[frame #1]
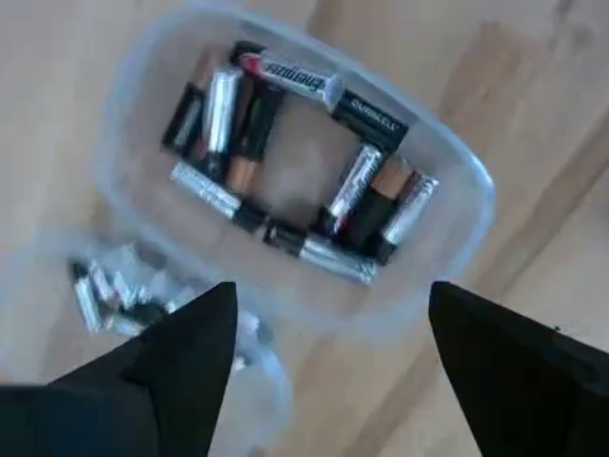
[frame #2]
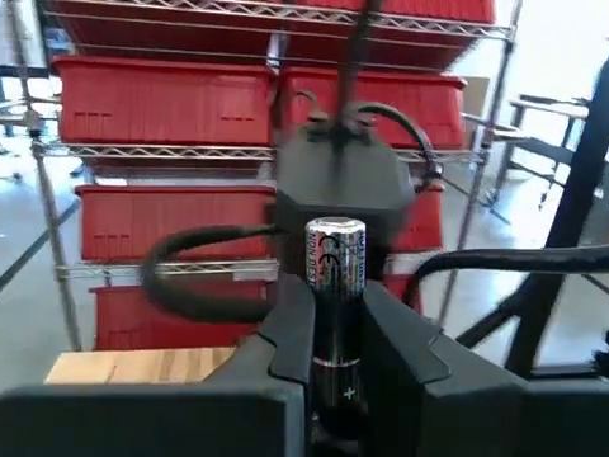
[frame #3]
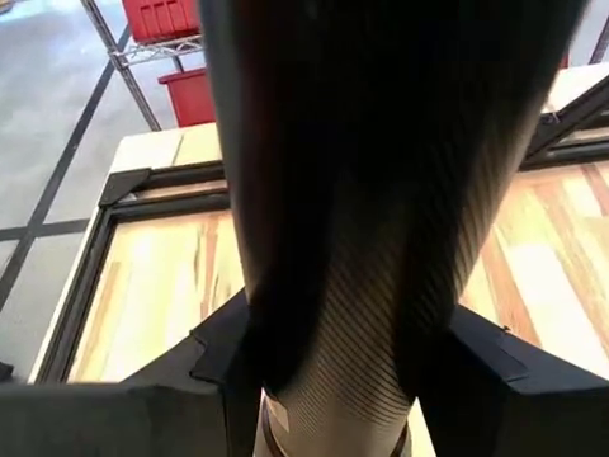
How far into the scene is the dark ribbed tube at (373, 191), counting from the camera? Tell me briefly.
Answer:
Measured from the camera, the dark ribbed tube at (373, 191) is 4.9 centimetres away.
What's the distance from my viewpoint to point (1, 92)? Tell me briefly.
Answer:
Seen from the camera, point (1, 92) lies at a depth of 235.1 centimetres.
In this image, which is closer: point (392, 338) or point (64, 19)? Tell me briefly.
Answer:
Between point (392, 338) and point (64, 19), the one more in the foreground is point (392, 338).
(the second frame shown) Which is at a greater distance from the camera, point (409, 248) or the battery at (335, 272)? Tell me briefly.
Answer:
Comparing the battery at (335, 272) and point (409, 248), the more distant object is point (409, 248).
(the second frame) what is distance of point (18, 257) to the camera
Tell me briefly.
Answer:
Point (18, 257) lies at roughly 229.8 centimetres from the camera.
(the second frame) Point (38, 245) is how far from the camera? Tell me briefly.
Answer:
Point (38, 245) sits 245.3 centimetres from the camera.
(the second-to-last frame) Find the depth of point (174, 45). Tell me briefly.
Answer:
The depth of point (174, 45) is 92.7 centimetres.
